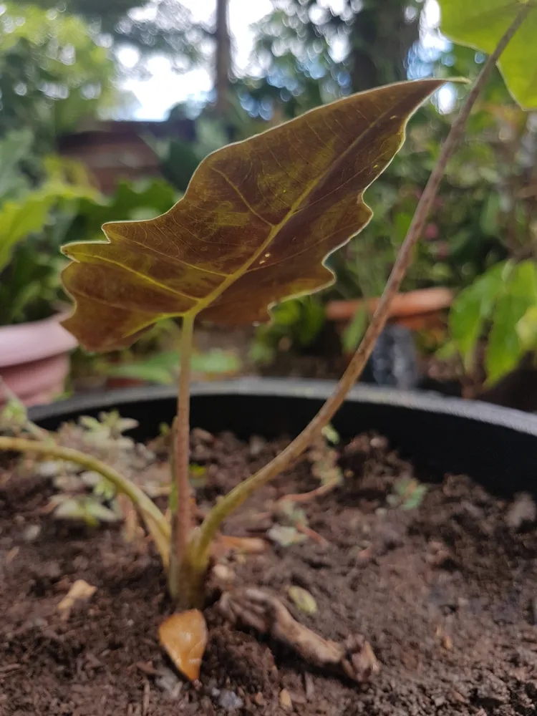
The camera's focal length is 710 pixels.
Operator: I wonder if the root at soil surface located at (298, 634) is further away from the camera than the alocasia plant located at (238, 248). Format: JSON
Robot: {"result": true}
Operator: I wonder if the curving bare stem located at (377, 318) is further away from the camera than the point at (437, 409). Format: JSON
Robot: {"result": false}
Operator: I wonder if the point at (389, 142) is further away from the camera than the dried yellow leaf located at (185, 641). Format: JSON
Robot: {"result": false}
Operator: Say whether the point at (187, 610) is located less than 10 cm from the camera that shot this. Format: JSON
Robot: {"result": false}
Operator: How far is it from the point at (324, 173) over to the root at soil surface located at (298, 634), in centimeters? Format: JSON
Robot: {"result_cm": 17.9}
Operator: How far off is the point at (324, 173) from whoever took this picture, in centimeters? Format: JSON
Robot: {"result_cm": 21.4}
